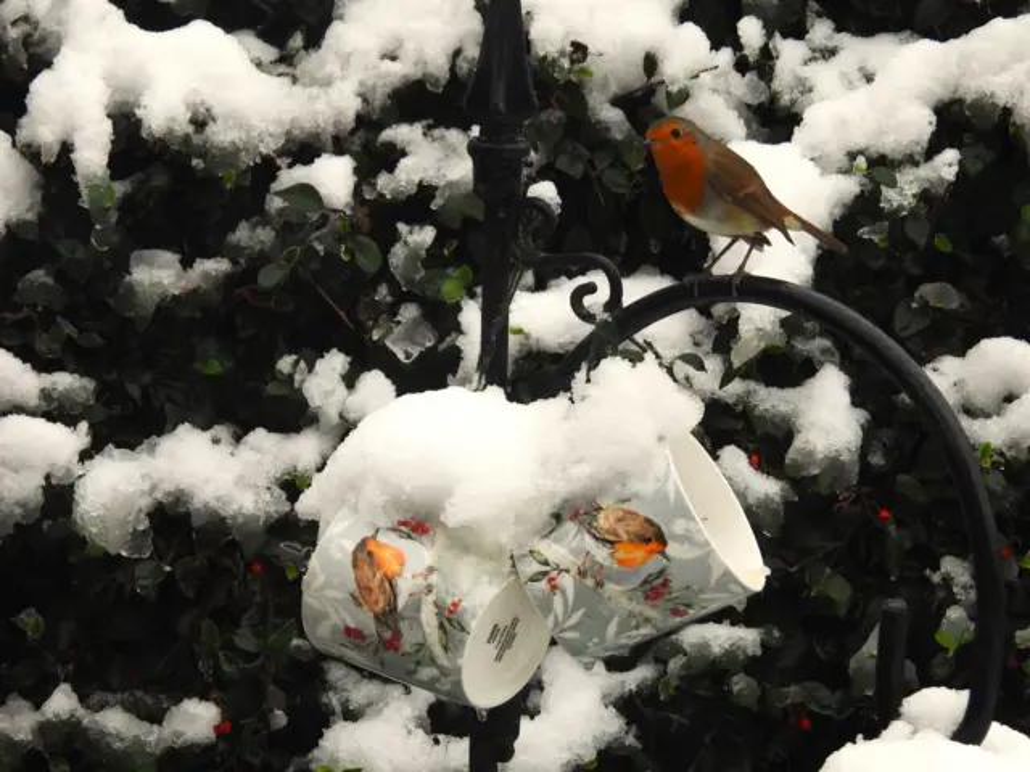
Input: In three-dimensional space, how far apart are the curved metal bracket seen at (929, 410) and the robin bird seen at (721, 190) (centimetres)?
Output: 18.4
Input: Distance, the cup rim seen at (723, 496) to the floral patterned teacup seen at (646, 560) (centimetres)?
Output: 11.3
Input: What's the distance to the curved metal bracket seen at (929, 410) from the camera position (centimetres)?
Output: 77.0
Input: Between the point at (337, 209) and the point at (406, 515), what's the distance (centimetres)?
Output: 45.2
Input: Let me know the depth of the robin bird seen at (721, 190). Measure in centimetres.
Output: 89.3
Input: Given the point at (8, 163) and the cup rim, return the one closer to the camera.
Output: cup rim
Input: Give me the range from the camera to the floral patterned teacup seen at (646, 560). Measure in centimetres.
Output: 78.7
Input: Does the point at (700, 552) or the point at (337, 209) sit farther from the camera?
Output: point at (337, 209)
